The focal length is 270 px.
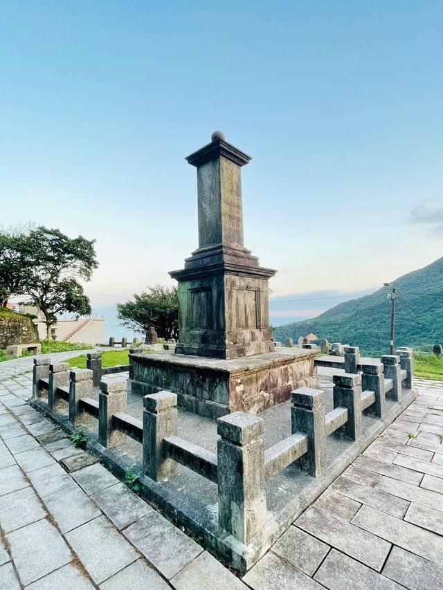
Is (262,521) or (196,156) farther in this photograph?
(196,156)

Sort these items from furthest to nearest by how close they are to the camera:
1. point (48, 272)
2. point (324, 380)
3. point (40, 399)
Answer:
point (48, 272) → point (324, 380) → point (40, 399)

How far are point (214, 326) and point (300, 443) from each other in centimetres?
320

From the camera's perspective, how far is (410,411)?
551 centimetres

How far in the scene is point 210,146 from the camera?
21.2ft

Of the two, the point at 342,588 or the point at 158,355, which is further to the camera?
the point at 158,355

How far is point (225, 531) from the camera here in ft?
7.28

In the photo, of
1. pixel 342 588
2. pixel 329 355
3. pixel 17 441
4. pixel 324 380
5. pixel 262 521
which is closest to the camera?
pixel 342 588

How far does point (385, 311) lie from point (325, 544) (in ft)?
217

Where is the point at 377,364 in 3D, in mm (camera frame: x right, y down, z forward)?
(2803, 1243, 4840)

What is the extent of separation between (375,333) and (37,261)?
52583 millimetres

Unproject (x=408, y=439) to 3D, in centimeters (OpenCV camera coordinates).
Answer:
(295, 228, 425)

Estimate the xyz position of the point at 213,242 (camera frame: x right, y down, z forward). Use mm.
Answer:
(-192, -1269, 6500)

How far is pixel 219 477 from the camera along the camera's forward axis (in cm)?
233

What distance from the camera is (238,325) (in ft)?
19.5

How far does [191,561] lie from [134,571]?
0.43m

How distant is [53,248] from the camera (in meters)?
26.8

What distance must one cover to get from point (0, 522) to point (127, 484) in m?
1.17

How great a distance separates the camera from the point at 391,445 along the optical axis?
13.3 feet

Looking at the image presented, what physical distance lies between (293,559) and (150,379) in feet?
15.3

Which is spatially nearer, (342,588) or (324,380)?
(342,588)

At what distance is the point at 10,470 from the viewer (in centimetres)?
355

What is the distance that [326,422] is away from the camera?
11.1ft
